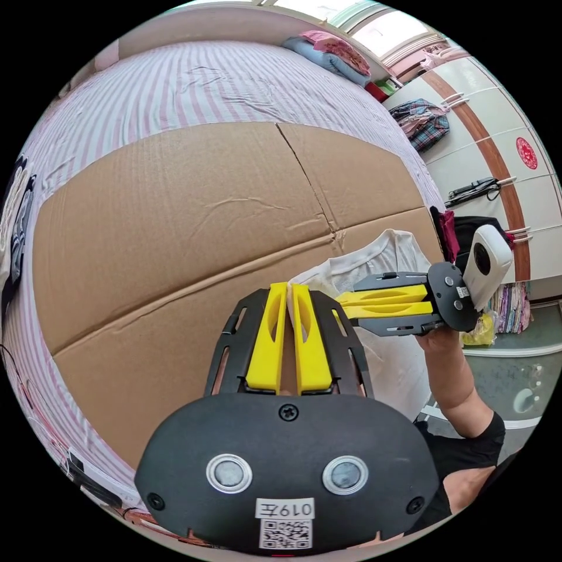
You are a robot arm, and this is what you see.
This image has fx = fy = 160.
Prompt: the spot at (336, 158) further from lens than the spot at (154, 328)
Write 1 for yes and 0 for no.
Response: 1

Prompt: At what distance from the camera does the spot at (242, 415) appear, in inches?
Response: 1.8 in

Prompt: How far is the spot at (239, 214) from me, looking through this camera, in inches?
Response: 9.8 in

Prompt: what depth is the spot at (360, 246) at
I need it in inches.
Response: 14.3 in

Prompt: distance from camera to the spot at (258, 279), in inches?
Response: 10.1 in

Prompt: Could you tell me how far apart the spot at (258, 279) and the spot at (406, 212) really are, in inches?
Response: 26.2 in

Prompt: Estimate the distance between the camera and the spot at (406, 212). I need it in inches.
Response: 20.5 in

